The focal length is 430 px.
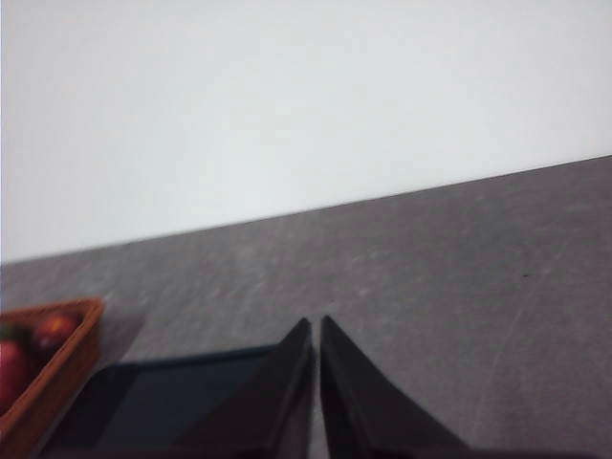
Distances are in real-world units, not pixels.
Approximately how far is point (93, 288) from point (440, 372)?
0.584m

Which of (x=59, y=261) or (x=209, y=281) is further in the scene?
(x=59, y=261)

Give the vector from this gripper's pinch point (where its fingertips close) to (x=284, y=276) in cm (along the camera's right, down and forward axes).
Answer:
(-4.3, 4.0, 49.2)

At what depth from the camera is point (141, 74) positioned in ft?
2.374

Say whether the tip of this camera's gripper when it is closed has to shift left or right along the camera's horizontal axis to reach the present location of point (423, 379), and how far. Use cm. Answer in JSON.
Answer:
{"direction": "right", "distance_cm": 10.0}

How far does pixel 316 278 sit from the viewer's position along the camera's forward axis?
590 millimetres

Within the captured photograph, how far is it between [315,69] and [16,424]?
1.957 ft

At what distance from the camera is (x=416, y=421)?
0.073m

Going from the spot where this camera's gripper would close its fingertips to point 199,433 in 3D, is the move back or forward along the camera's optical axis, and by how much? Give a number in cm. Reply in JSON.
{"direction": "back", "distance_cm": 5.3}

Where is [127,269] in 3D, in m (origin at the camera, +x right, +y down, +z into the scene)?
(-0.326, 0.072, 0.759)

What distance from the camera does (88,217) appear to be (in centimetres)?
85.9

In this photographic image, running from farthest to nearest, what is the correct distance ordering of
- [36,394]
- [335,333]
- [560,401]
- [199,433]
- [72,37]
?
[72,37], [36,394], [560,401], [335,333], [199,433]

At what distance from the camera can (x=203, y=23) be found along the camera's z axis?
68.0 centimetres

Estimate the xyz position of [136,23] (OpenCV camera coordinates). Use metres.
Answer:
(-0.282, -0.327, 0.690)

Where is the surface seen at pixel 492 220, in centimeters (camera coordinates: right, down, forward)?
(25.6, -1.1, 61.7)

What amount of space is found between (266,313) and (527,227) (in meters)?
0.366

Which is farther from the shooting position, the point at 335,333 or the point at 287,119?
the point at 287,119

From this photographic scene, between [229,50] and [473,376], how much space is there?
58.7 cm

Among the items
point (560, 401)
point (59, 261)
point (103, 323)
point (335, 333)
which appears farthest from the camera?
point (59, 261)

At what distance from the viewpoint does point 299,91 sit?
2.334 feet

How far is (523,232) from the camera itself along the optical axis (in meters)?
0.570

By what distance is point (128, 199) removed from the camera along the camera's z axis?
83.2cm

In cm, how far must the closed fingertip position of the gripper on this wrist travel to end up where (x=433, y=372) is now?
31.9

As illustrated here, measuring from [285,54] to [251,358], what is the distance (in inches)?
18.60

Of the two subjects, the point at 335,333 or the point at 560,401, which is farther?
the point at 560,401

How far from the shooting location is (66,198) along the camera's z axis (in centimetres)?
84.4

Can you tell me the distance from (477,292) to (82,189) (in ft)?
2.398
